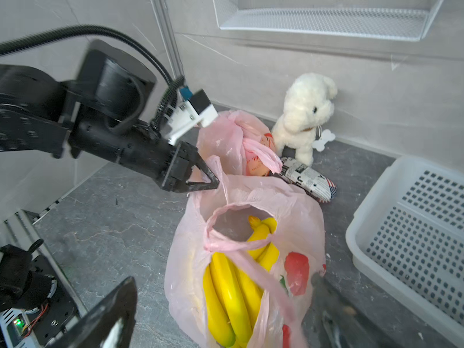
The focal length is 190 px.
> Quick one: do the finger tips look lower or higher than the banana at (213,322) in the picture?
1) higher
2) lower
1
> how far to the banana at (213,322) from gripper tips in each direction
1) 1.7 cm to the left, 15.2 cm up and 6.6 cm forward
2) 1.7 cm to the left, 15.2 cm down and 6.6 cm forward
2
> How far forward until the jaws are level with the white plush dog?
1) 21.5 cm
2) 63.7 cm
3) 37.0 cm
3
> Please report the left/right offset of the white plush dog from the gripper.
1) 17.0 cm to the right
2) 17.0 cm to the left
1
